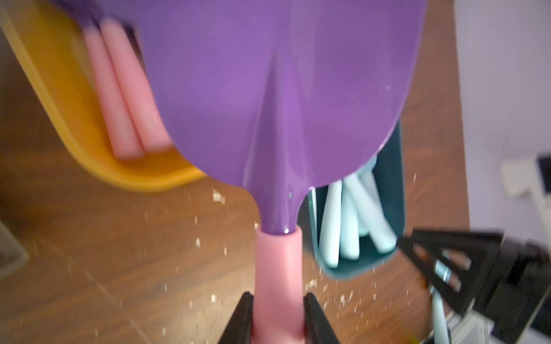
Prompt: Find the distance between the purple shovel at pixel column 283, row 89 and the camera.
Response: 6.3 centimeters.

Prompt: distance camera the spot at pixel column 261, row 28
Response: 6.1 centimeters.

Prompt: camera to the spot at pixel column 497, row 265 distance pls
Response: 15.3 centimeters.

Prompt: What's the range from the camera to the spot at pixel column 390, row 32?
Response: 6.1 centimeters.

Prompt: In terms of distance from the camera, does the spot at pixel column 64, row 119 exceed the spot at pixel column 488, row 30?
Response: No.

